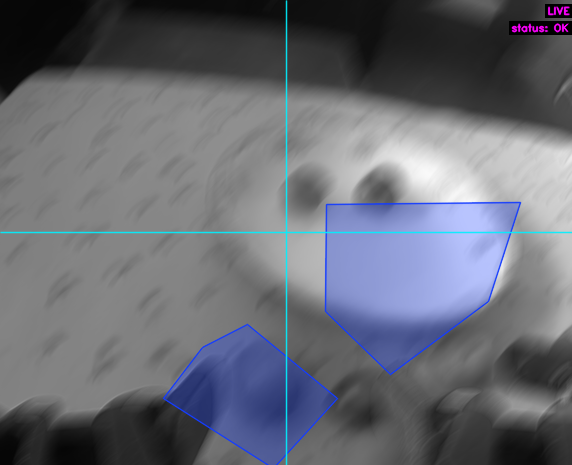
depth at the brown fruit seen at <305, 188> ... 31.3 centimeters
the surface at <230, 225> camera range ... 26.1 centimeters
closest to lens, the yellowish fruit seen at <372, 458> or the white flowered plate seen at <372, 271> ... the yellowish fruit
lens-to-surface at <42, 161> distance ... 31.8 centimeters
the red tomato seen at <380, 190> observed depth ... 32.0 centimeters
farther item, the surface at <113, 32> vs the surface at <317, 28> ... the surface at <317, 28>
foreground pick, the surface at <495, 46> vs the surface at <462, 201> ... the surface at <462, 201>
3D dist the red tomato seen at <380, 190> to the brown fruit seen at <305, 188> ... 4.9 centimeters
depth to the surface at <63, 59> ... 73.8 centimeters
